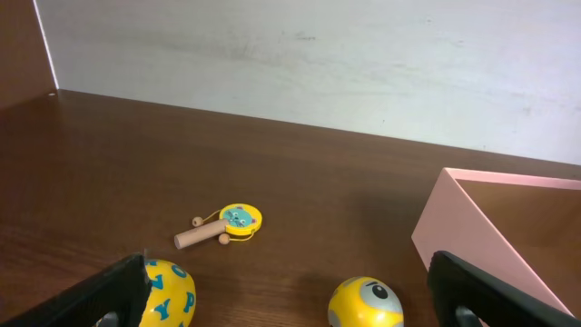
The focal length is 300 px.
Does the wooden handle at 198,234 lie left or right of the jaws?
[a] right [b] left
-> [b]
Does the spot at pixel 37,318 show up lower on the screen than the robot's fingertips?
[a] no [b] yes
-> [b]
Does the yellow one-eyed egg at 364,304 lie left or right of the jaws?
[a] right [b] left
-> [a]
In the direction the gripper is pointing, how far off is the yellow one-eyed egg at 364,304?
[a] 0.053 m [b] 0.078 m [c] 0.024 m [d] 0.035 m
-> [b]
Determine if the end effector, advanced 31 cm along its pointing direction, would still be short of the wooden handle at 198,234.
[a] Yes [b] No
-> [b]
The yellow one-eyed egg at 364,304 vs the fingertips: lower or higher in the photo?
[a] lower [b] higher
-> [a]
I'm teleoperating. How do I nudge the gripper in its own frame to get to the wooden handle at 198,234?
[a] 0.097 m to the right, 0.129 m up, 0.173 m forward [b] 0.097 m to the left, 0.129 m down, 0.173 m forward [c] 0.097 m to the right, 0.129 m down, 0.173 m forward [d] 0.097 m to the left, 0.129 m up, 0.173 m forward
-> [b]
